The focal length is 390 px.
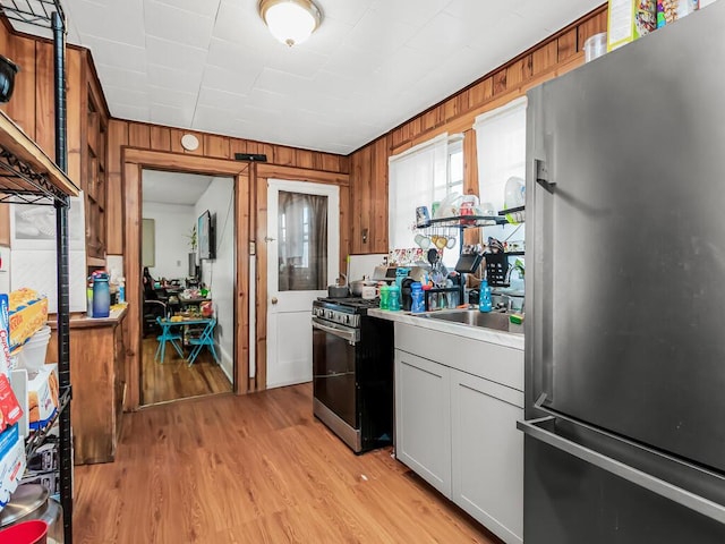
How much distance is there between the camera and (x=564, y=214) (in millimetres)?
1192

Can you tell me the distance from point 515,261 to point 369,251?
70.7 inches

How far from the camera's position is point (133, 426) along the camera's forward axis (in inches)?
116

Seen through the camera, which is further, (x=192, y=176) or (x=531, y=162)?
(x=192, y=176)

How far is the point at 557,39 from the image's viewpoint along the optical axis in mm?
2105

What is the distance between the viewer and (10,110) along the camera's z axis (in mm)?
2154

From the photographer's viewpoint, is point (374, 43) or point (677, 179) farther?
point (374, 43)

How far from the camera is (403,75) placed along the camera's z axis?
2.52m

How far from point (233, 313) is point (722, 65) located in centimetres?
374

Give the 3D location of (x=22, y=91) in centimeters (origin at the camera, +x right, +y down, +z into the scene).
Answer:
(-192, -102, 218)

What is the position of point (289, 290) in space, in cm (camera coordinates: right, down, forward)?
(-76, 19, 402)

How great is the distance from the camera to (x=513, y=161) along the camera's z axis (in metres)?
2.32

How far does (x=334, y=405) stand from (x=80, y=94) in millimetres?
2531

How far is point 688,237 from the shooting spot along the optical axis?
3.01 feet

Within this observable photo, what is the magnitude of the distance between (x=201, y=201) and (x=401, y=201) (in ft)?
15.2

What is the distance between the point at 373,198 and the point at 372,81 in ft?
4.43

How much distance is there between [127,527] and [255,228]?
2.57 m

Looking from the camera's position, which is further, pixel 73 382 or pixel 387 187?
pixel 387 187

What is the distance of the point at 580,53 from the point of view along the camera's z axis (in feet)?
6.58

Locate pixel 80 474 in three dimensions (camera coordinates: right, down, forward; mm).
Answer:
(-1633, 1173, 2242)

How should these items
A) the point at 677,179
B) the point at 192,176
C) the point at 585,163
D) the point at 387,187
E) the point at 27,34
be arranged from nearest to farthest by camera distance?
1. the point at 677,179
2. the point at 585,163
3. the point at 27,34
4. the point at 387,187
5. the point at 192,176

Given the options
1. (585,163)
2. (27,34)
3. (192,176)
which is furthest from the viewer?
(192,176)

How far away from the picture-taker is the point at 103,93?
2.79m
